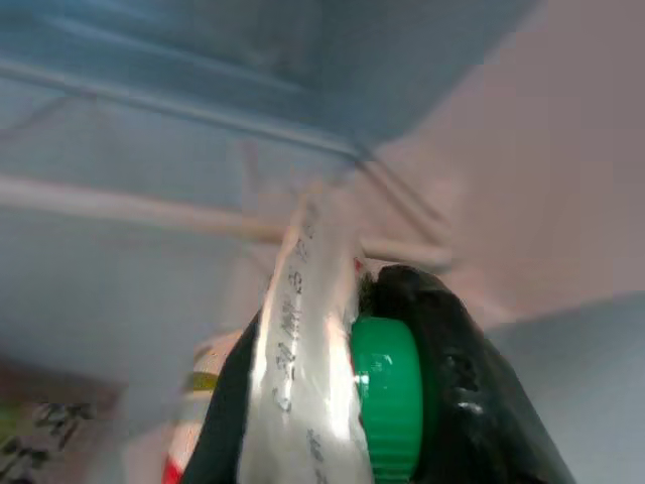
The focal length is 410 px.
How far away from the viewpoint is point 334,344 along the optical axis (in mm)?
67

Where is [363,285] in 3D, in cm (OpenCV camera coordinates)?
(0.9, 1.0, 8.5)

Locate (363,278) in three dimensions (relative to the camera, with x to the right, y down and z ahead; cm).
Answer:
(0.9, 0.9, 8.7)

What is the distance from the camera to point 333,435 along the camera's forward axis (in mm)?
58

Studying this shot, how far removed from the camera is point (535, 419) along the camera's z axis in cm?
5.8

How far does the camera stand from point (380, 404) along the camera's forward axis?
6.3 centimetres

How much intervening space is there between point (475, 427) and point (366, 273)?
0.134 feet

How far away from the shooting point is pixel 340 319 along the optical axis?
0.234ft

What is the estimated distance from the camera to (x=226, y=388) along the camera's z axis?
62 millimetres

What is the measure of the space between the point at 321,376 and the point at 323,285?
0.017 m

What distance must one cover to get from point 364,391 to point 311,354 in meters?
0.010

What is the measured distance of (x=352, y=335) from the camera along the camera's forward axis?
0.071 m

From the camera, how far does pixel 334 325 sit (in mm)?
69

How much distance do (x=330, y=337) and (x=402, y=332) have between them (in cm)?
1.3

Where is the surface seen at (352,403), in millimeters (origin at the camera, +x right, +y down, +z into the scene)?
(5, 25, 62)

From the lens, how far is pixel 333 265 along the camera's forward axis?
0.079m
